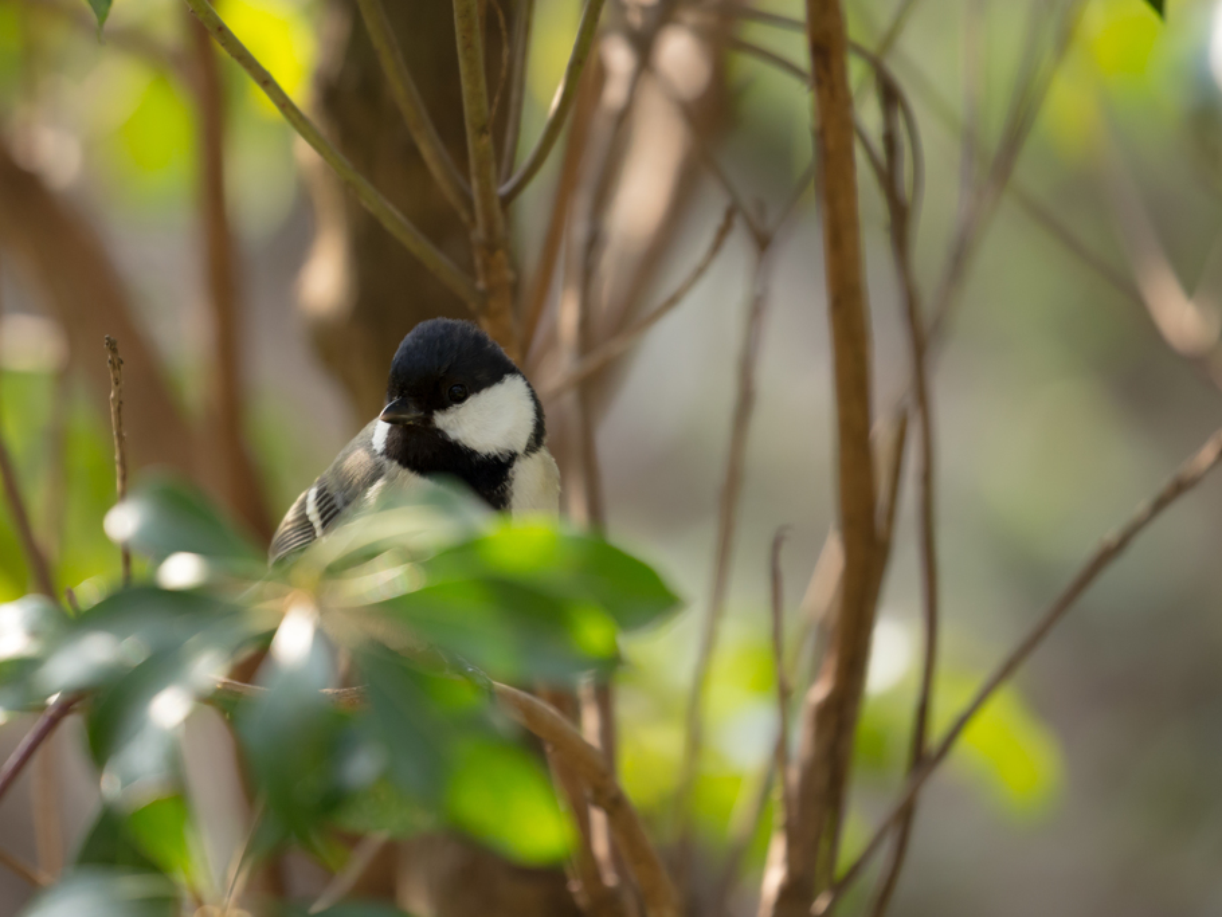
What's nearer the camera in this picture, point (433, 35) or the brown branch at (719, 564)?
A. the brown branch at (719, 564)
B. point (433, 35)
A.
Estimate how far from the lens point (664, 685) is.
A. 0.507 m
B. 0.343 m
A.
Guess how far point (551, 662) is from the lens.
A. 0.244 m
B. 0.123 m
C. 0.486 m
A.
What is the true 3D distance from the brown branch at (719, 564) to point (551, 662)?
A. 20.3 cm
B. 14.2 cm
B.
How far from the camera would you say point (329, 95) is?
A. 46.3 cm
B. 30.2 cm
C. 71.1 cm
A.
